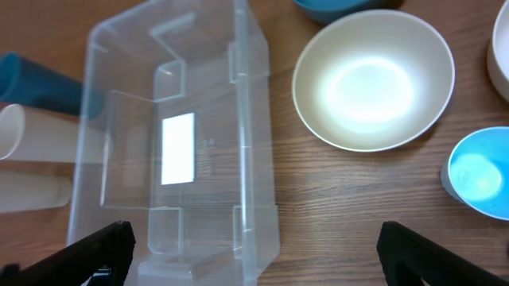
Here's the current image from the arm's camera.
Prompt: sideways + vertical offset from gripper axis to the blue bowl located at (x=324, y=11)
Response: In the tool frame, pointing the fingers straight at the blue bowl located at (x=324, y=11) calls for a shift of 4 inches to the right and 3 inches up.

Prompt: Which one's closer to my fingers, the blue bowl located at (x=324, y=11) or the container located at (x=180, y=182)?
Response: the blue bowl

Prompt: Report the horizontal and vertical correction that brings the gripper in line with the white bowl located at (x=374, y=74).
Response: Needs 6 inches to the right and 0 inches up to point at the white bowl located at (x=374, y=74).

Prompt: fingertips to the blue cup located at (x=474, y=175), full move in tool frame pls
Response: Measured from the fingertips in the gripper frame, the blue cup located at (x=474, y=175) lies 9 inches to the right, 3 inches down and 7 inches forward.

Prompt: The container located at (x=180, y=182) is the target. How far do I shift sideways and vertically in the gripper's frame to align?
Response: In the gripper's own frame, pointing the fingers straight at the container located at (x=180, y=182) calls for a shift of 5 inches to the left and 7 inches down.

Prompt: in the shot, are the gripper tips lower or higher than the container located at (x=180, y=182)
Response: In the shot, the gripper tips appear lower than the container located at (x=180, y=182).

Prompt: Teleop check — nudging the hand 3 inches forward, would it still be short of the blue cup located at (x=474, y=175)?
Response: yes

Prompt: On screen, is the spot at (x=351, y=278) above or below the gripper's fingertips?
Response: In the photo, the spot at (x=351, y=278) is below the gripper's fingertips.

